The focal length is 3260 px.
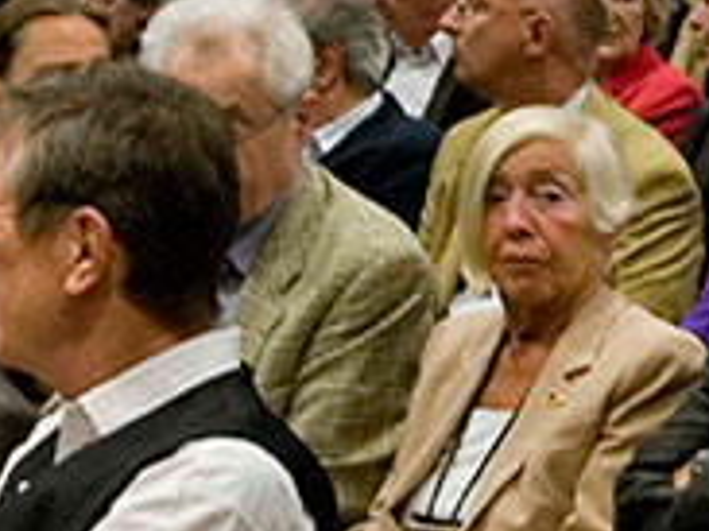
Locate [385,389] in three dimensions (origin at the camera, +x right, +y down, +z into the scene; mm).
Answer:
(40, 158, 4153)

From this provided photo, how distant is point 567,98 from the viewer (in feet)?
17.6

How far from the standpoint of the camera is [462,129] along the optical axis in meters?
5.13

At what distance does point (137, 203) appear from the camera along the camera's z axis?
2843mm

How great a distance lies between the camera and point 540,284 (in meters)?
3.85

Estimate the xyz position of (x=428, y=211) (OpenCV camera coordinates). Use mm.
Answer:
(113, -83, 4968)

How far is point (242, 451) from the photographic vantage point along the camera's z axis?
273 centimetres

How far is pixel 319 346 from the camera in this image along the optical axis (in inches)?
163

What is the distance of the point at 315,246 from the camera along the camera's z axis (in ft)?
13.8

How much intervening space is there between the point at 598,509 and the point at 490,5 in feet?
5.96

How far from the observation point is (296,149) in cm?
450

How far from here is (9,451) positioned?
3.29m

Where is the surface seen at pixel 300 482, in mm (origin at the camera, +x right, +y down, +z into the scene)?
(-45, 185, 2780)
